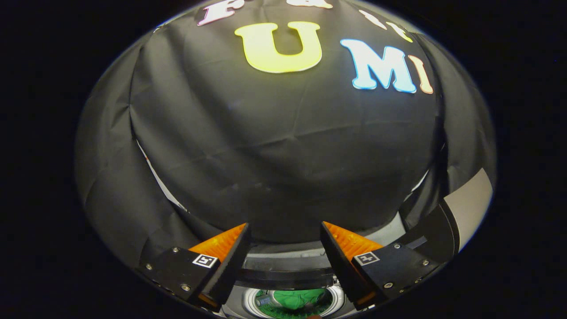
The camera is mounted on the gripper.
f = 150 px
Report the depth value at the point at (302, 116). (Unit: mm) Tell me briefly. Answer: The point at (302, 116) lies at roughly 484 millimeters from the camera.
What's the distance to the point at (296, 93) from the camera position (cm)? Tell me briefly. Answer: The camera is separated from the point at (296, 93) by 44.6 centimeters.
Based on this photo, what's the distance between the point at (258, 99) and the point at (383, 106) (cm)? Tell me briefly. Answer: From the point at (258, 99) to the point at (383, 106) it is 52.6 centimeters.
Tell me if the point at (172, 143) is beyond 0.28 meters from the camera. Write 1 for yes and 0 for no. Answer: 1
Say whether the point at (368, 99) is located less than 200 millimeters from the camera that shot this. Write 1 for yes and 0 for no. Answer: 0
